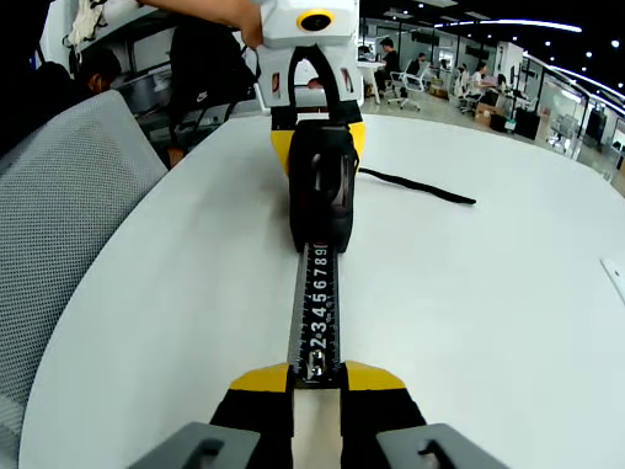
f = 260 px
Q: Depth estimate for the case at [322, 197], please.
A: approx. 165 mm
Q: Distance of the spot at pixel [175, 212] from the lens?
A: approx. 245 mm
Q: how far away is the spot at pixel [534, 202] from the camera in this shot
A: approx. 259 mm
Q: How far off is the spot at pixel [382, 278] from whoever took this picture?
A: approx. 176 mm
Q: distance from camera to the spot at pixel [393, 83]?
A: approx. 3823 mm
